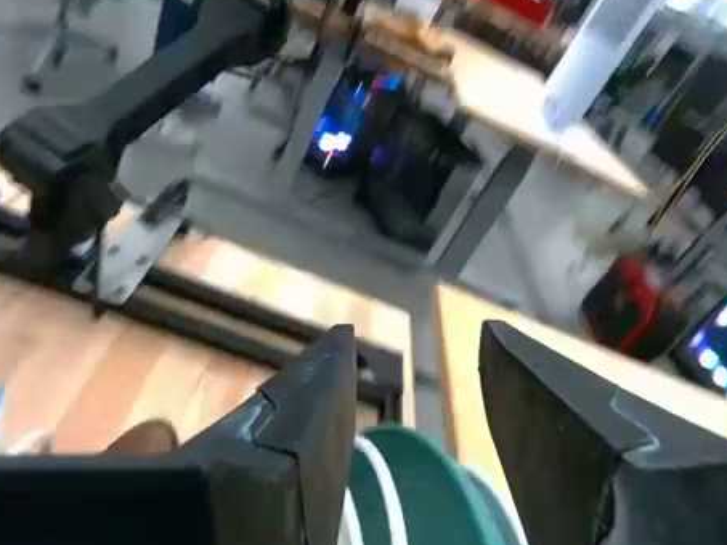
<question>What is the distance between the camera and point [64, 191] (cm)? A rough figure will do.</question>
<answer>45 cm.</answer>
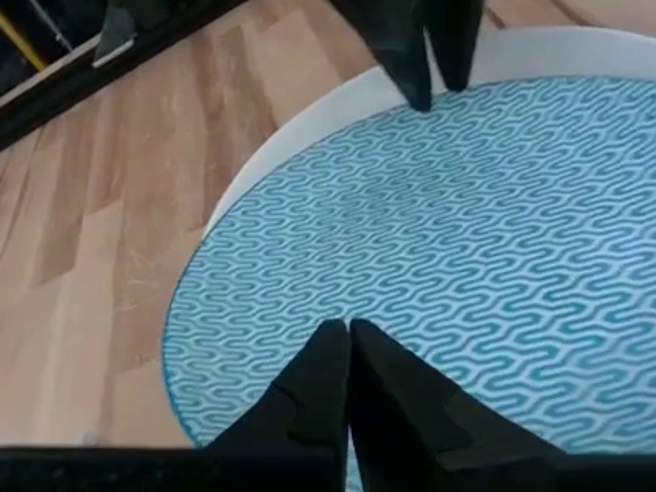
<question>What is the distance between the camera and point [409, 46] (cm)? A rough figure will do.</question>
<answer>23 cm.</answer>
